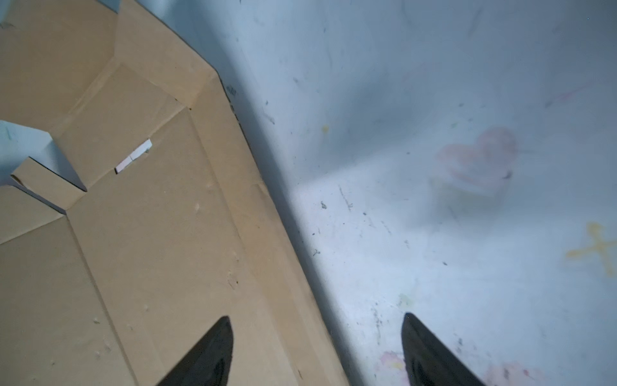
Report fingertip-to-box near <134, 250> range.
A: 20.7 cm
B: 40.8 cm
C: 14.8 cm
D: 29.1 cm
A

